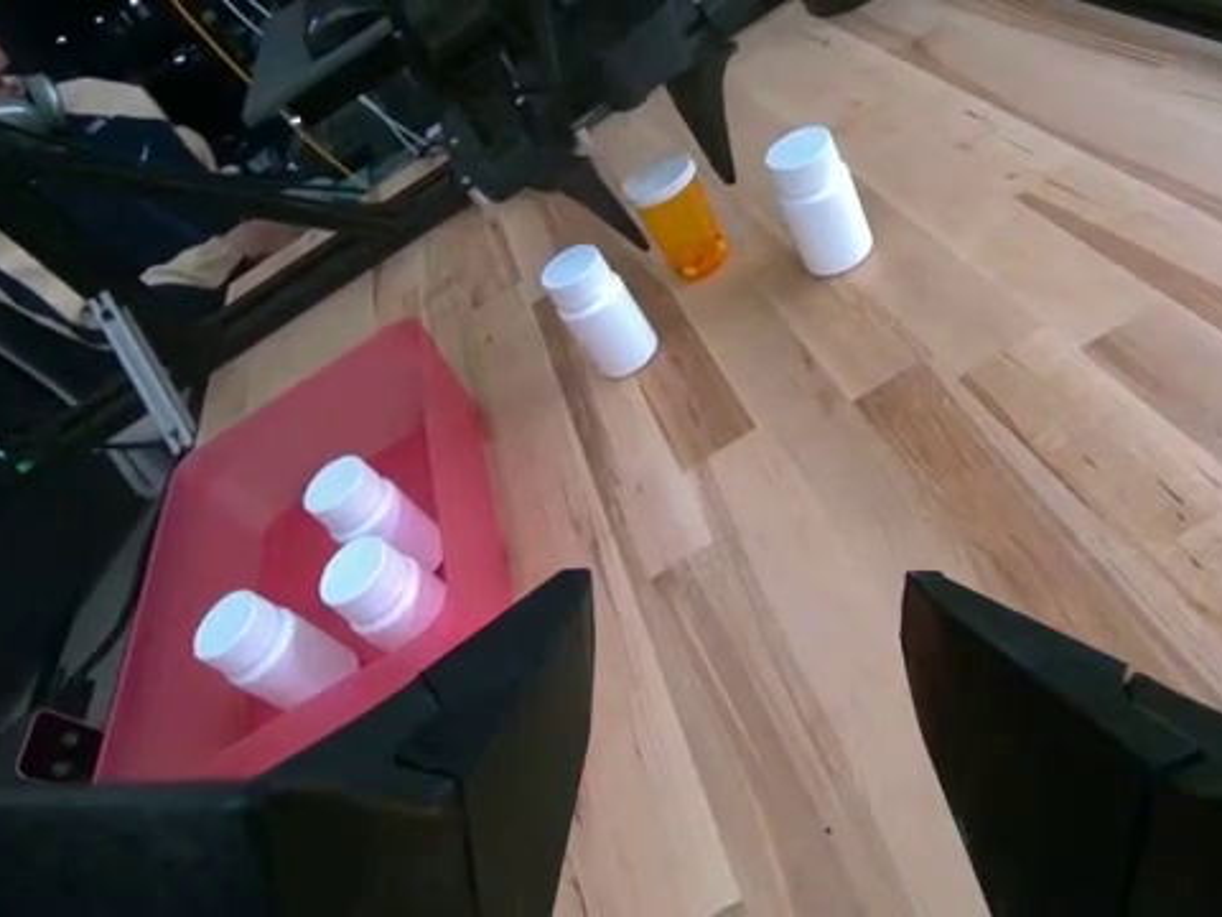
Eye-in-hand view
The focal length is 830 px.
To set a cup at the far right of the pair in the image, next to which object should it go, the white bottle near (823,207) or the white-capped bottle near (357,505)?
The white bottle
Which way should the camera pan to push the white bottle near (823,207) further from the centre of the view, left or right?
Left
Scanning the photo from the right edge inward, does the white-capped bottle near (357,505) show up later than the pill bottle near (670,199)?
Yes
